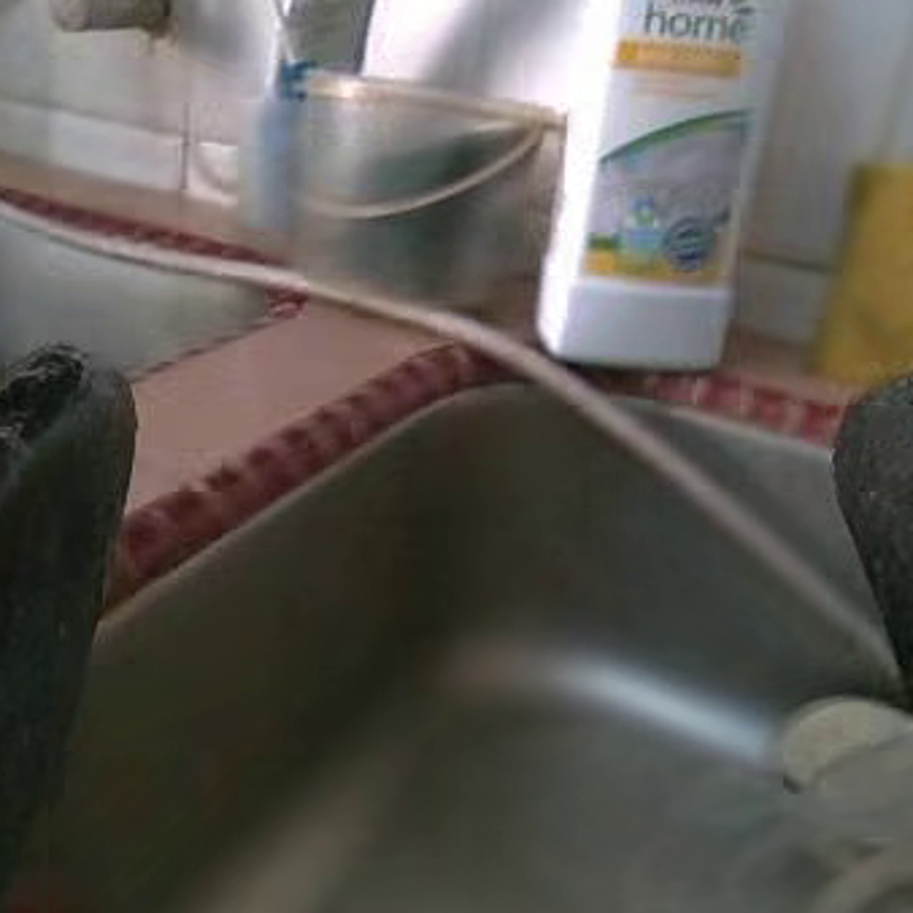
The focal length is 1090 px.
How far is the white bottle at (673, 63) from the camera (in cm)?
41.2
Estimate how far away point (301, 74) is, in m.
0.522
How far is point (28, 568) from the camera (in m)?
0.075
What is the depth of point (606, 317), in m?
0.441
